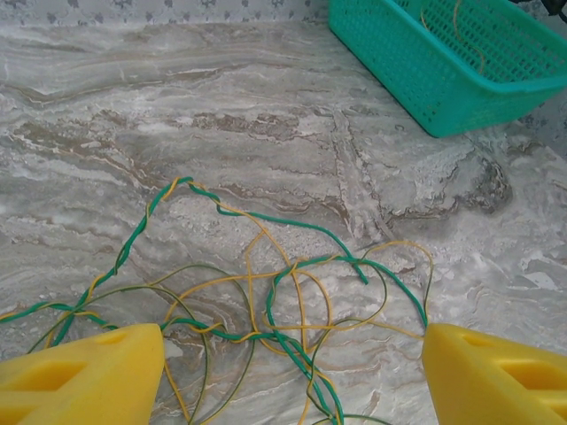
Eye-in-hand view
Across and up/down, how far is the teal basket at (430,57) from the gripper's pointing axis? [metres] Move 0.157 metres right and 0.062 metres up.
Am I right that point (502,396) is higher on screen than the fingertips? No.
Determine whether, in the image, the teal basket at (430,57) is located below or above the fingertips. The teal basket at (430,57) appears above the fingertips in the image.
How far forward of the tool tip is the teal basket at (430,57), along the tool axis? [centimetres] Around 36.6 centimetres to go.
